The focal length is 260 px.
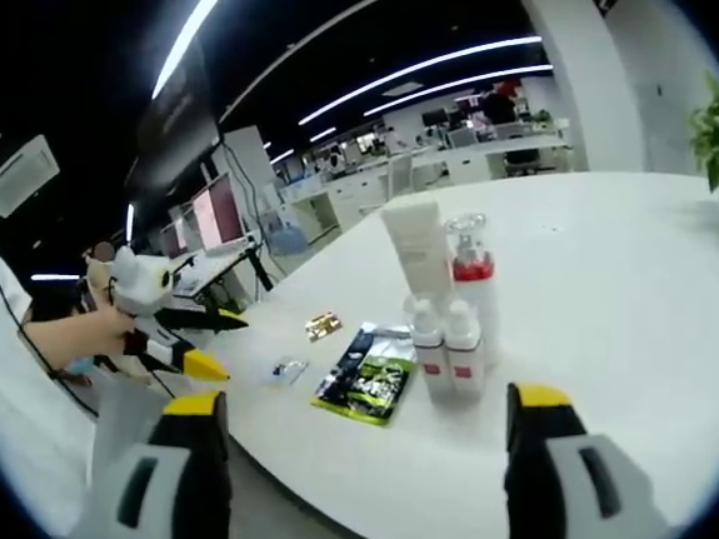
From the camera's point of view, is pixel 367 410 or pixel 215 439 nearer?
pixel 215 439

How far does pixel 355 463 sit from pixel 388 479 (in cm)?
4.0

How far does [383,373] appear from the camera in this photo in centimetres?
30.6

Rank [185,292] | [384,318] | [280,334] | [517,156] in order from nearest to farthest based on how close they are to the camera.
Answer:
[384,318], [280,334], [185,292], [517,156]

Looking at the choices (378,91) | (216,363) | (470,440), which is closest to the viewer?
(470,440)

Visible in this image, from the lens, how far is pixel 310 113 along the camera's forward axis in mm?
4562

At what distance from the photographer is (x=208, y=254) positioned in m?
0.898

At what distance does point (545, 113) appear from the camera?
11.238 ft

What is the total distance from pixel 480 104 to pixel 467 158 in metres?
2.693

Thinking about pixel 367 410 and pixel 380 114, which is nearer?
pixel 367 410

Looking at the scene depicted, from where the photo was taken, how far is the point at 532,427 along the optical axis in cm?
6.5

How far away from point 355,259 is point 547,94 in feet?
18.710

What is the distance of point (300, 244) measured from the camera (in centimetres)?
373.1

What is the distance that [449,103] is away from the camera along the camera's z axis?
14.065 feet

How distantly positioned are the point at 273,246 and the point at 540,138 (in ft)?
13.003

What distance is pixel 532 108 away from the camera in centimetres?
366.6

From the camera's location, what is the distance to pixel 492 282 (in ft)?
0.691

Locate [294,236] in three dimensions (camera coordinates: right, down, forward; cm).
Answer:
(-93.9, -47.1, 370.1)

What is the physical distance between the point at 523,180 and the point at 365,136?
488.8 centimetres

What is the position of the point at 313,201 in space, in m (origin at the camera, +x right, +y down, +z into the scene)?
(-0.720, -1.049, 3.947)

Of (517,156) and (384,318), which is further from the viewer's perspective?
(517,156)

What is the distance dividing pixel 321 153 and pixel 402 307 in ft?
18.048

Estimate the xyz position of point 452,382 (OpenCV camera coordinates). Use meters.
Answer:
(0.088, 0.107, 0.223)
